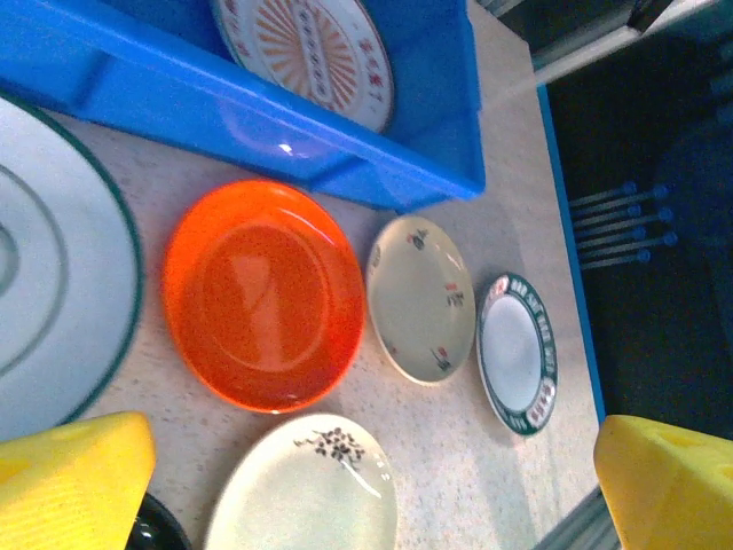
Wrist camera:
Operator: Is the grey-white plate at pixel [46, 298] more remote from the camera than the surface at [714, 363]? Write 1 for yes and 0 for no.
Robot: 0
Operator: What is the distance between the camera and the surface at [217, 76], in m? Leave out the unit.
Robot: 0.192
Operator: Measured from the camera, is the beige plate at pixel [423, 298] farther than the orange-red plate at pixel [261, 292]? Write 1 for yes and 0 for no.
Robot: 1
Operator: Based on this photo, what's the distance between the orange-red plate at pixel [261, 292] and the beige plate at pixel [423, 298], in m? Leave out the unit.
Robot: 0.172
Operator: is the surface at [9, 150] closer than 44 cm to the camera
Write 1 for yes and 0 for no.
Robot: 1
